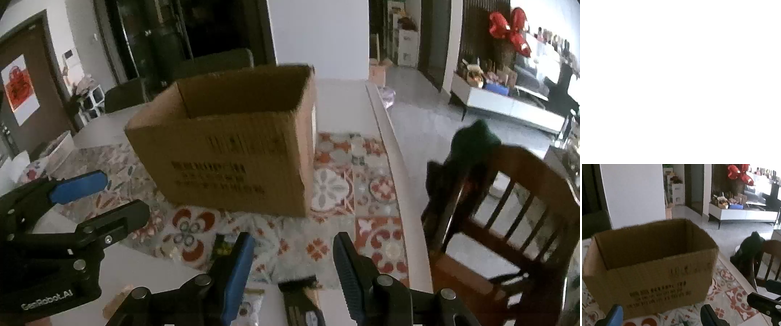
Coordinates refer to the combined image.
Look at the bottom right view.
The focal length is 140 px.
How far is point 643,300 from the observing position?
0.747ft

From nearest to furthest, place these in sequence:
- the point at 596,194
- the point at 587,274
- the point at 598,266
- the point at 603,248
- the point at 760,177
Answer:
the point at 587,274 < the point at 598,266 < the point at 603,248 < the point at 596,194 < the point at 760,177

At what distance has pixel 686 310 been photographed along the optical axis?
0.933 ft

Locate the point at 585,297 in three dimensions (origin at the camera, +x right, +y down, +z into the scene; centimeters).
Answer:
(-26.2, 13.5, 28.8)

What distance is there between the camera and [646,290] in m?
0.216

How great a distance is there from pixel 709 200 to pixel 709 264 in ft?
8.292

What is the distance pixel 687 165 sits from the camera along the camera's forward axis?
3.039 m

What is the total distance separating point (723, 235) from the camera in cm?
222.5

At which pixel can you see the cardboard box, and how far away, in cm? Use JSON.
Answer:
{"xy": [649, 271], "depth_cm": 19.5}

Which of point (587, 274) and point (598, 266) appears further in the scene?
point (598, 266)

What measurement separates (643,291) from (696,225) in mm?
178

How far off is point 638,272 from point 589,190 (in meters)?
1.454

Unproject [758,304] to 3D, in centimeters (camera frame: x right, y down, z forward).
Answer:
(8.9, 6.0, 12.5)

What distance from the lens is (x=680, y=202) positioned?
361.8 centimetres

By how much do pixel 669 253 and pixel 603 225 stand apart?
0.467 meters

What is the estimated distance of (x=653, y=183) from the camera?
128.4cm

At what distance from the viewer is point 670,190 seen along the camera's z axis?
11.487 ft

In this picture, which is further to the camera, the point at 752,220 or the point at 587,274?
the point at 752,220
